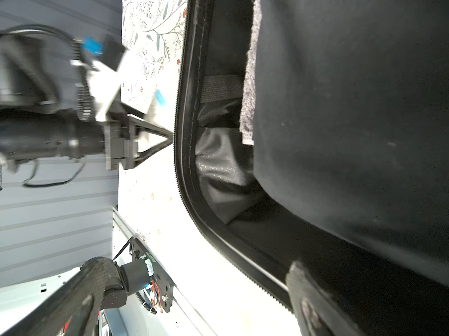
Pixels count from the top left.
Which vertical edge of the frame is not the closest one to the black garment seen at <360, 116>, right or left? left
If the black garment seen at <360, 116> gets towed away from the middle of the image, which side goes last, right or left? left
